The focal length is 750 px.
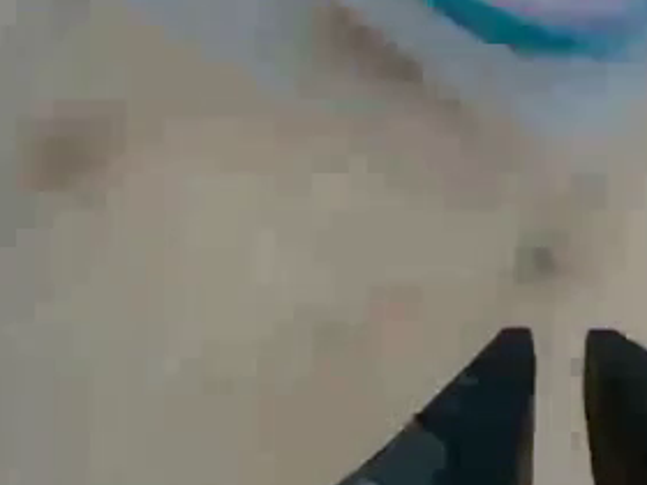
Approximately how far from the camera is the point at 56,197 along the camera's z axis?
195 mm

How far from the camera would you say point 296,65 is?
19.8 centimetres

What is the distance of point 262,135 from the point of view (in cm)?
19.7

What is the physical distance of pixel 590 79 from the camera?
0.20m

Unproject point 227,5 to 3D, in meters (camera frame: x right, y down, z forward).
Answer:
(-0.023, -0.061, 0.198)

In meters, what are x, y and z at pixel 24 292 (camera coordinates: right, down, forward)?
(-0.069, 0.012, 0.195)

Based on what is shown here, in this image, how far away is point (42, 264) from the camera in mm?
195

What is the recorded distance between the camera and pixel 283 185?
19.7 cm

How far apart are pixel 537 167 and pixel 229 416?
10.3 cm

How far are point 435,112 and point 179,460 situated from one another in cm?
11.0

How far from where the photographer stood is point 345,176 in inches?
7.78

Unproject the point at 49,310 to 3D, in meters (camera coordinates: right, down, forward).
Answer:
(-0.064, 0.016, 0.195)

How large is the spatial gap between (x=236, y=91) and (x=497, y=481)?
0.505 feet

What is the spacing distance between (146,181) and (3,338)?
0.162ft

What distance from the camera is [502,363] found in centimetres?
8.5

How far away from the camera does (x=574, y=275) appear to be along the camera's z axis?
0.20m

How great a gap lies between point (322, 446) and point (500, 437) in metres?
0.14

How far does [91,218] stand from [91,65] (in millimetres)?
38
